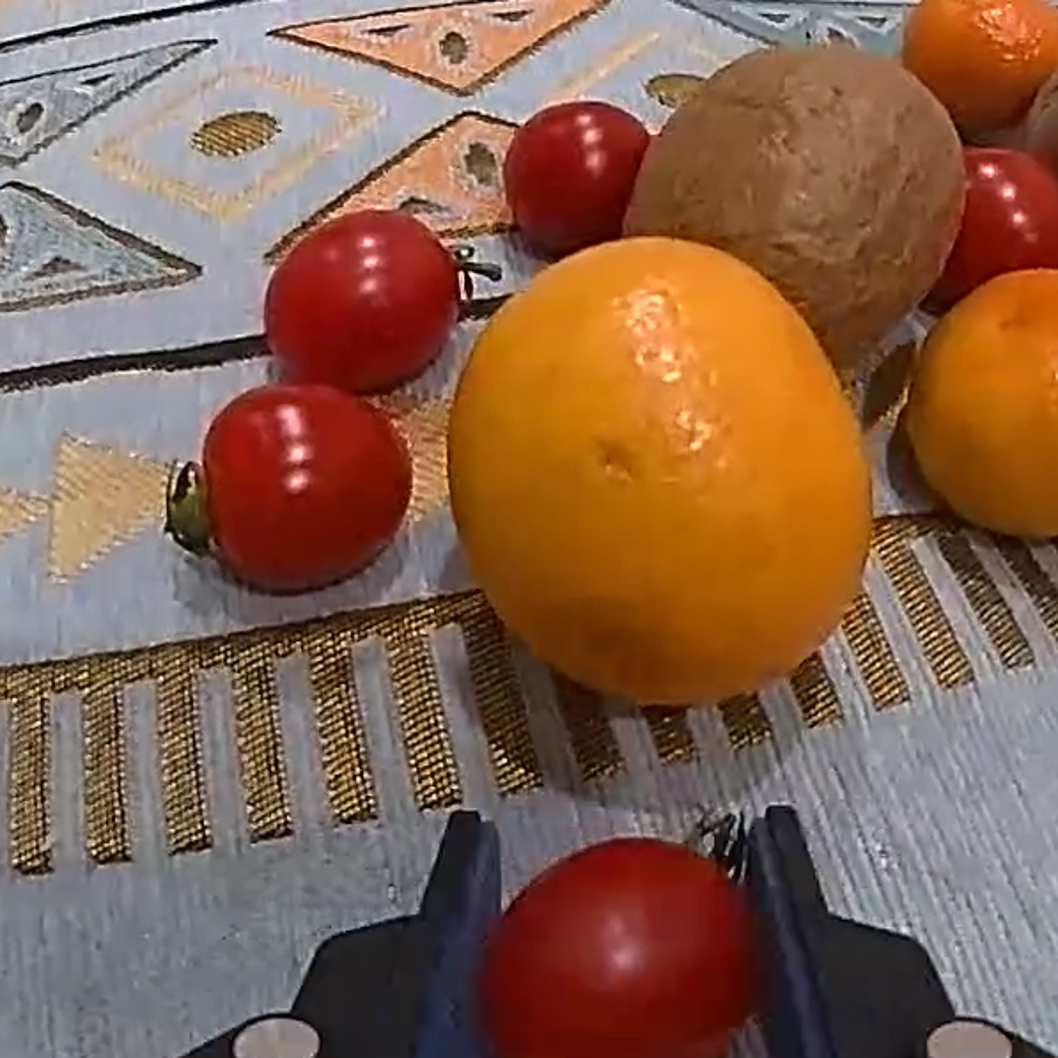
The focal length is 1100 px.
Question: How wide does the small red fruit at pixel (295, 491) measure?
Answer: About 1.1 in.

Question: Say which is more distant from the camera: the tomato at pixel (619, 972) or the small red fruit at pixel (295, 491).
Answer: It would be the small red fruit.

